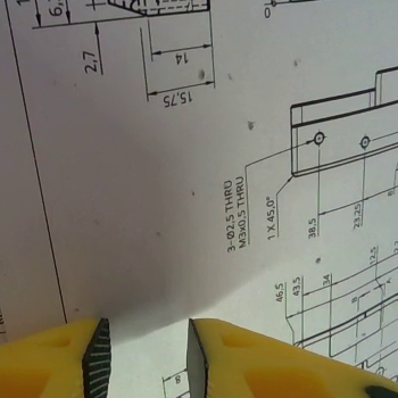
How far off is point (77, 45) from the files at (175, 128)? Answer in millimeters. Answer: Around 24 millimetres.
what is distance of the files at (175, 128) to the camera
Answer in millimeters. Answer: Around 85 millimetres.
Find which of point (301, 246) and point (16, 209) lies farther from the camera. Answer: Point (301, 246).
Distance of point (119, 241) from the lens? Answer in millimeters. Answer: Around 86 millimetres.
Hey, which is nearer the camera, point (100, 188) or point (280, 195)? Answer: Point (100, 188).
